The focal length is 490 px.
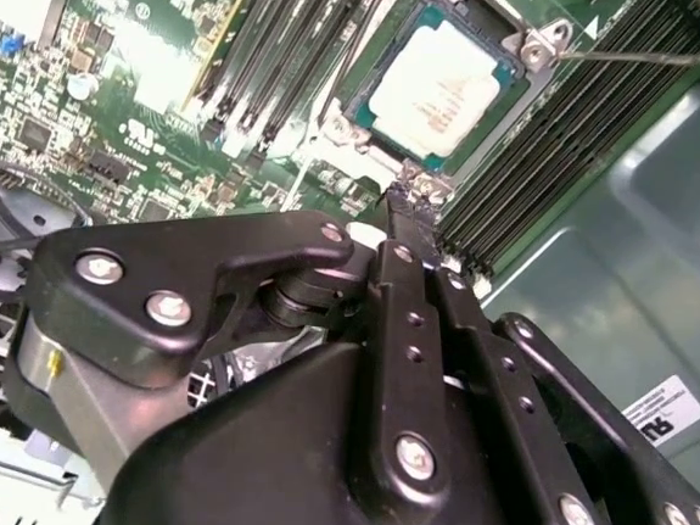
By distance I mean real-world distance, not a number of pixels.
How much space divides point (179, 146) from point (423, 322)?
0.533ft

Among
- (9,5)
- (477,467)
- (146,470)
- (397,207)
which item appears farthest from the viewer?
(9,5)

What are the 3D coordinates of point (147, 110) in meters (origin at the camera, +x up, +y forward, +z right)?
(0.065, 0.205, -0.086)

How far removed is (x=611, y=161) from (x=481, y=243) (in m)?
0.070

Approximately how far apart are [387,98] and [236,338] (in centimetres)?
12.9

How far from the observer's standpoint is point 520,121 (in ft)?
0.684

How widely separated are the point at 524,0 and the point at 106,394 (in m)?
0.194

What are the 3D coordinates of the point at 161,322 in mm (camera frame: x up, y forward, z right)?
(-8, 68, -26)

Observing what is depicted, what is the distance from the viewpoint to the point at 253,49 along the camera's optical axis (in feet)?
0.617

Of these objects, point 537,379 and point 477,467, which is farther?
point 537,379

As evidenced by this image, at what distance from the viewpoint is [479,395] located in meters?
0.089

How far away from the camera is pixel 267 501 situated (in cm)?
5.6

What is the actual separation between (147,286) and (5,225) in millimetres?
202

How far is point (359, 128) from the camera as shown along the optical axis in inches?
8.12

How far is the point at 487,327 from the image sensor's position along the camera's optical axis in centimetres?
11.4

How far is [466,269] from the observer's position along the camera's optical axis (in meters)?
0.235

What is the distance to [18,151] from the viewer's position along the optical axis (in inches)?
8.47

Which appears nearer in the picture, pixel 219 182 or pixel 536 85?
pixel 536 85

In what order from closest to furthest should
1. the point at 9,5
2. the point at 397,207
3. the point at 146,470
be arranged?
1. the point at 146,470
2. the point at 397,207
3. the point at 9,5

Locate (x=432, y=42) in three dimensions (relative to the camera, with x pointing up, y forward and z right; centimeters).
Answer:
(8.5, 18.3, 3.2)

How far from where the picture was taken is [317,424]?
0.069 metres

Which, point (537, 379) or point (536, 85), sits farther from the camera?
point (536, 85)

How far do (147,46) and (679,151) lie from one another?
22.2 centimetres
